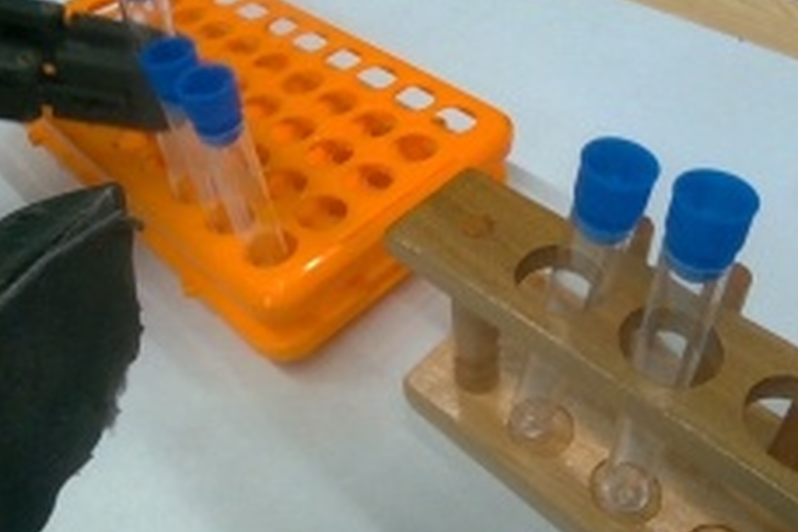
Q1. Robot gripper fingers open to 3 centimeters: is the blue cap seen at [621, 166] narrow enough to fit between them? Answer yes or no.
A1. yes

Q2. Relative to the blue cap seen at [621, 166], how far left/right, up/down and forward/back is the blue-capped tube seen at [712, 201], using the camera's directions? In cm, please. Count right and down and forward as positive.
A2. [+1.5, +0.7, -1.0]

